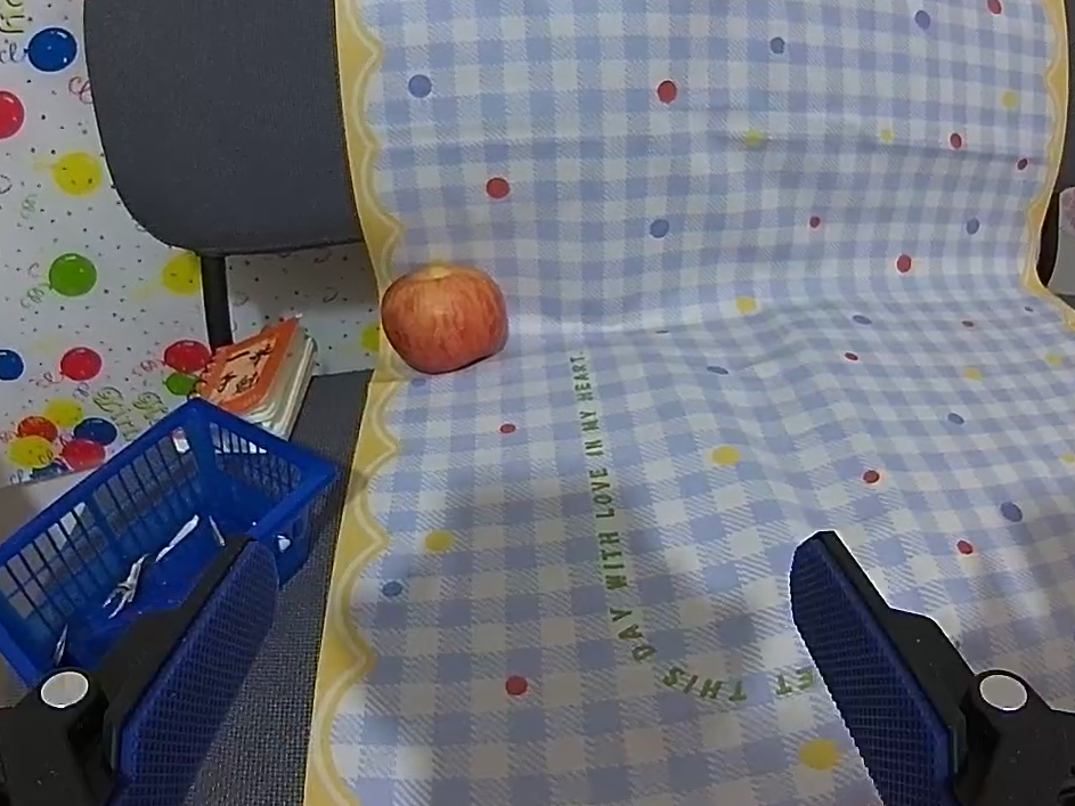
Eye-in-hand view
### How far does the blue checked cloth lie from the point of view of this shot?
roughly 44.3 centimetres

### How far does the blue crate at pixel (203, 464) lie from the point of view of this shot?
roughly 35.0 centimetres

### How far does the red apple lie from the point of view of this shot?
roughly 43.9 centimetres

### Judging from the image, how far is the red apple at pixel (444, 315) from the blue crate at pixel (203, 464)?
roughly 17.4 centimetres

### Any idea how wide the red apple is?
roughly 8.0 centimetres

